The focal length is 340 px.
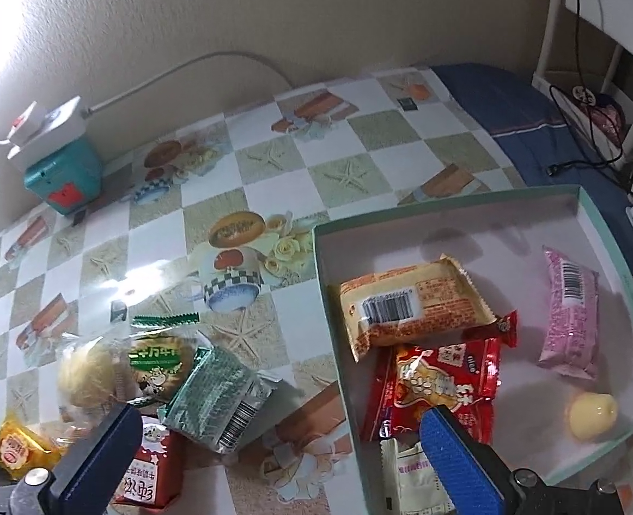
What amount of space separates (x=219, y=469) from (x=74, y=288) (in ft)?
0.823

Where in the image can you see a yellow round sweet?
(592, 414)

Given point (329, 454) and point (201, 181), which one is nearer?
point (329, 454)

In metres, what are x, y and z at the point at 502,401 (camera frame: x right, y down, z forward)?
(0.142, 0.100, 0.205)

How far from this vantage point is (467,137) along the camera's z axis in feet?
1.132

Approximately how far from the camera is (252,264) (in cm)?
28.6

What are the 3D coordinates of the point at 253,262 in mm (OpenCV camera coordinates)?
(-55, 4, 286)

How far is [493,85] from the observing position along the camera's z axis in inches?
16.21

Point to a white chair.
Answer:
(627, 32)

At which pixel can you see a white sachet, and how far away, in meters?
(414, 485), 0.167 meters

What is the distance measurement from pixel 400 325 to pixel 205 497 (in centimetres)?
18.8

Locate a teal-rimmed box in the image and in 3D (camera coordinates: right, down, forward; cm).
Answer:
(447, 204), at (11.2, -4.8, 27.0)

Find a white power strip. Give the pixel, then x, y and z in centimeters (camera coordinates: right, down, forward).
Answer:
[51, 132], at (-28.1, -15.3, 26.4)

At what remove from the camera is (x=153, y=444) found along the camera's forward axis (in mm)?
188

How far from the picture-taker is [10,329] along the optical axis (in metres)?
0.278

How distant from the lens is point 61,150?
0.294 meters

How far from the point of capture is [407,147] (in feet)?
1.122

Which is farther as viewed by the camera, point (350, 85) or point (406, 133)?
point (350, 85)

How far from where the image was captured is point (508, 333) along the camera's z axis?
0.703 feet

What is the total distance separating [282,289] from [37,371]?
28.0cm

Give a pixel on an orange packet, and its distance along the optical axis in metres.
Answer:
[409,305], 0.213 metres

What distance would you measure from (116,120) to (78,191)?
10.7 cm

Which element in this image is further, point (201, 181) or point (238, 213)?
point (201, 181)
